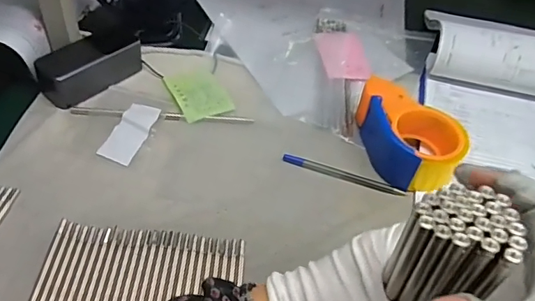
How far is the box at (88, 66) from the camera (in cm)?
62.8
